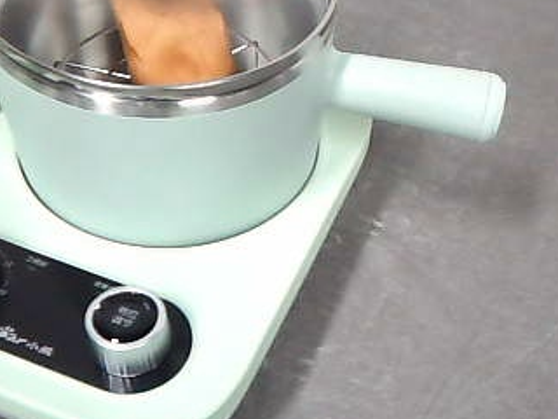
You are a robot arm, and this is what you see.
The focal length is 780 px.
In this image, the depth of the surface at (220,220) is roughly 36.4cm.
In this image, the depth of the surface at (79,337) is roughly 33.3cm.
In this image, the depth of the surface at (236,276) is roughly 36.1cm.
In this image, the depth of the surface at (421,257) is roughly 44.3cm.
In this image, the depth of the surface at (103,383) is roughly 31.9cm.
